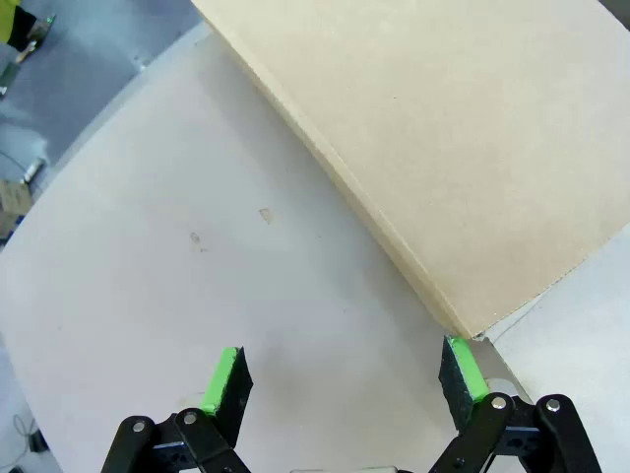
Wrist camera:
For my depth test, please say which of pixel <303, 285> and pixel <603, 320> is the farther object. pixel <303, 285>
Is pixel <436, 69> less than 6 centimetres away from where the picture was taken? no
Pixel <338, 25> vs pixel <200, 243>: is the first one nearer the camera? yes
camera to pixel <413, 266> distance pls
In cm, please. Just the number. 13.1
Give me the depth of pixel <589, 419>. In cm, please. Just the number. 10.3
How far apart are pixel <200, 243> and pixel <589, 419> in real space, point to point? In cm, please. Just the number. 26.7
